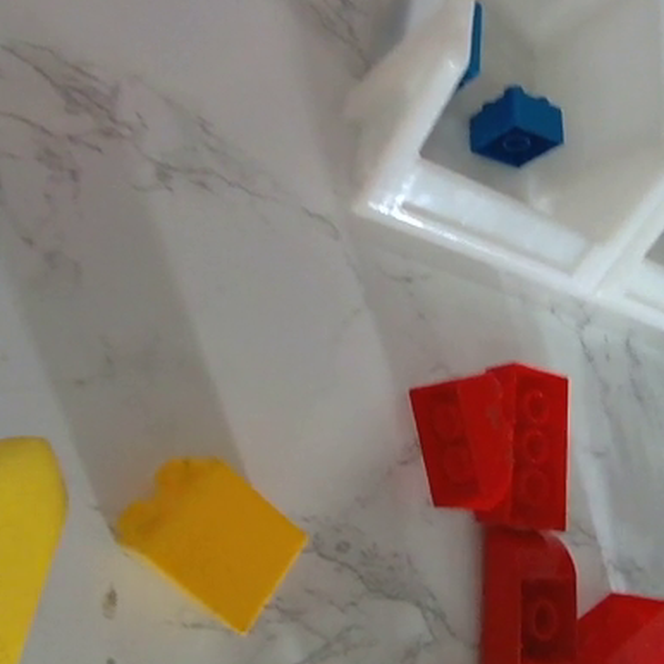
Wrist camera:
If the robot picked up the red lego at 527,639, which horizontal direction would it need to carry it to reach the yellow lego at 207,528? left
Moving the yellow lego at 207,528 toward the red lego at 527,639: up or down, as seen in the picture? down
